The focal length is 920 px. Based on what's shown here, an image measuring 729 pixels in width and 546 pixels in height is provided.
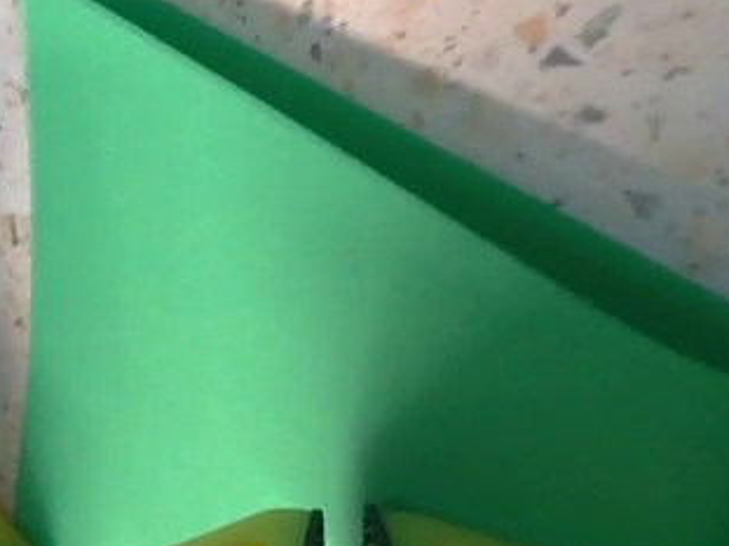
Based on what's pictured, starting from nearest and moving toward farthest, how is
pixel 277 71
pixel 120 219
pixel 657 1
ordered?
pixel 657 1
pixel 277 71
pixel 120 219

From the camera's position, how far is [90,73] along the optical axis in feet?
0.364

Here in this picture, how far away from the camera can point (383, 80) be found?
83 mm

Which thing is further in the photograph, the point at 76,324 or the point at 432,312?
the point at 76,324

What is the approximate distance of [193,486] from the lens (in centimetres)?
11.7

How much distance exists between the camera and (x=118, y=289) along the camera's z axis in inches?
4.66

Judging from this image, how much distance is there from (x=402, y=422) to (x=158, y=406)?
0.041m

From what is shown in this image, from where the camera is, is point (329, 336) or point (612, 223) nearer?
point (612, 223)

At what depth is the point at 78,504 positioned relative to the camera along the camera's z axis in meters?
0.139

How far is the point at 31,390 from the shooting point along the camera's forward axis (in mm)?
141

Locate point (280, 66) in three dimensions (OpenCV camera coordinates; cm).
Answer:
(-0.8, -2.1, 9.0)

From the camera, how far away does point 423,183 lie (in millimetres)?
82

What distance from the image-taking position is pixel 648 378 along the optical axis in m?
0.071

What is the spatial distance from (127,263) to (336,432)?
3.7cm

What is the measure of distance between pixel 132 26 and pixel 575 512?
0.070 meters

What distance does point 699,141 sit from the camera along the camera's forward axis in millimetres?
66

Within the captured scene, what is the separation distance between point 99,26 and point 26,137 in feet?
0.086

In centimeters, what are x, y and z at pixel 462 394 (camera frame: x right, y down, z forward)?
(0.9, 1.1, 8.4)

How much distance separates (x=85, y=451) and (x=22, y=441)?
2.0 cm

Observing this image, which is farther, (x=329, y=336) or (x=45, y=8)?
(x=45, y=8)

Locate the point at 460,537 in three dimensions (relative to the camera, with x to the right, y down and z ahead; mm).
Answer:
(8, 23, 83)

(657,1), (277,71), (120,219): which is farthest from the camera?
(120,219)

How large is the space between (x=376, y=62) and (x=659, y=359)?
0.036 meters
